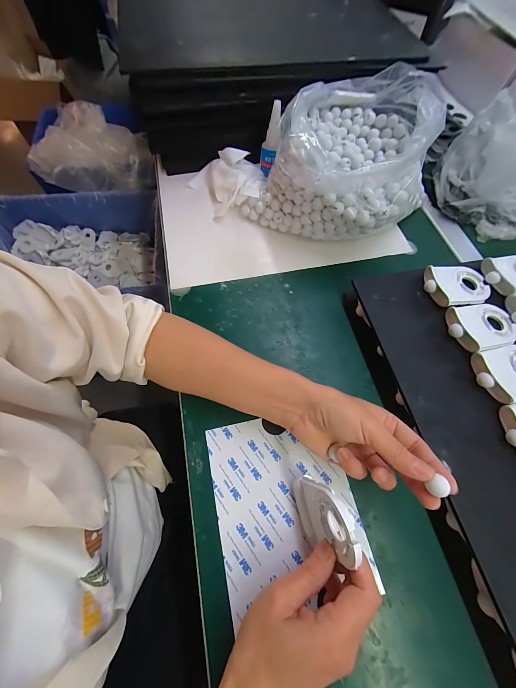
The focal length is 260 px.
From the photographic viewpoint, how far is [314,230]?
380 mm

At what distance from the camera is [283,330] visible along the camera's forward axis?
1.137ft

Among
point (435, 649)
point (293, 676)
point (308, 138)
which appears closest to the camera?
point (293, 676)

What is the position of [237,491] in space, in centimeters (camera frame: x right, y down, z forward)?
(-2.0, 14.9, 26.3)

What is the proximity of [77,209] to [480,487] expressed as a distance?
3.786 feet

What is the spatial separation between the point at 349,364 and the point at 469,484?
16.0 centimetres

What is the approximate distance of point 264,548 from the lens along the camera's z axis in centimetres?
24.3

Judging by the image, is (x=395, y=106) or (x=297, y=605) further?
(x=395, y=106)

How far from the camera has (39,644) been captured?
157mm

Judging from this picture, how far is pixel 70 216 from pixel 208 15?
68.7 cm

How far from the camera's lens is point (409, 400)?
27.8 cm

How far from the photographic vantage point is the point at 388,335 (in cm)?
31.6

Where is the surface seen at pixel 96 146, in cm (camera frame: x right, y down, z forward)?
(-51.4, -62.8, 82.4)

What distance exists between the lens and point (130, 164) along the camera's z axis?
85.5cm

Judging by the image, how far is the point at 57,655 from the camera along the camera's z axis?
16.0 centimetres

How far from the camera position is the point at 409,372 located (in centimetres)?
29.4

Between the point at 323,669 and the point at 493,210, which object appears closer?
the point at 323,669

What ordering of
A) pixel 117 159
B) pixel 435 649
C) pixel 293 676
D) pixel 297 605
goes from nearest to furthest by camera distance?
pixel 293 676 < pixel 297 605 < pixel 435 649 < pixel 117 159

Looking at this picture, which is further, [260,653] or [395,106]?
[395,106]

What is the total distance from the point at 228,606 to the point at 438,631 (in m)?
0.185

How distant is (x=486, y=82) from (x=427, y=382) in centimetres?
77.8

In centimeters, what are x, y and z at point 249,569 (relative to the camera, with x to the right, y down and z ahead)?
(-0.8, 20.6, 23.6)

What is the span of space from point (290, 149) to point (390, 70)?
215 mm
